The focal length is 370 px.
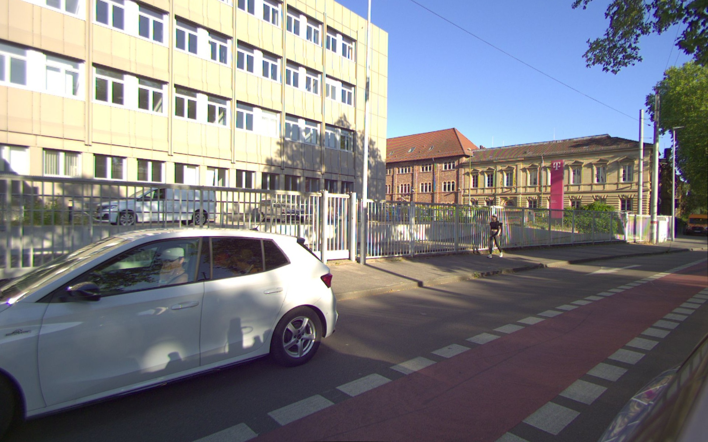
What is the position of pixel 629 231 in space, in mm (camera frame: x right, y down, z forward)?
(18457, 957, 24097)

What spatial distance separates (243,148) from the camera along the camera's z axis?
29441mm

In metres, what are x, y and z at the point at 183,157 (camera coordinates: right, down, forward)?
(-11.80, -4.08, 25.96)

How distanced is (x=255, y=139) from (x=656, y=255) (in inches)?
1057

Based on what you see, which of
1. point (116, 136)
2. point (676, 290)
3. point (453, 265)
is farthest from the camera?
point (116, 136)

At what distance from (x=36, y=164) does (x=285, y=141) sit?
17193 mm

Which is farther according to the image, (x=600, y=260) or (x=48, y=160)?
(x=48, y=160)

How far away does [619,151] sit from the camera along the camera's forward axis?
150ft

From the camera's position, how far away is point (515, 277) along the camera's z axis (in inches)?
390

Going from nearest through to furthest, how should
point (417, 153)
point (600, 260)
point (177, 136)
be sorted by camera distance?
point (600, 260), point (177, 136), point (417, 153)

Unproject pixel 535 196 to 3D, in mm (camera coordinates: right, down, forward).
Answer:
(26777, -2827, 52695)

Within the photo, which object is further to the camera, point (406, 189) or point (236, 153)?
point (406, 189)

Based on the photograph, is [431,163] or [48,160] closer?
[48,160]

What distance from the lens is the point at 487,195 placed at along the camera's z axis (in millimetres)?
57804

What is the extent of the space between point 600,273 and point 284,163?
25905 millimetres

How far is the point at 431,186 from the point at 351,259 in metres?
55.9

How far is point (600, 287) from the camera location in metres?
8.26

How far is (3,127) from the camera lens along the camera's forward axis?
1927cm

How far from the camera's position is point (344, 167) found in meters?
37.5

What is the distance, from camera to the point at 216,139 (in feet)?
91.2

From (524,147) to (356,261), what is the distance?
178ft

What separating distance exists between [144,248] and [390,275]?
266 inches

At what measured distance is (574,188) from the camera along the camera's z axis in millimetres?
49141
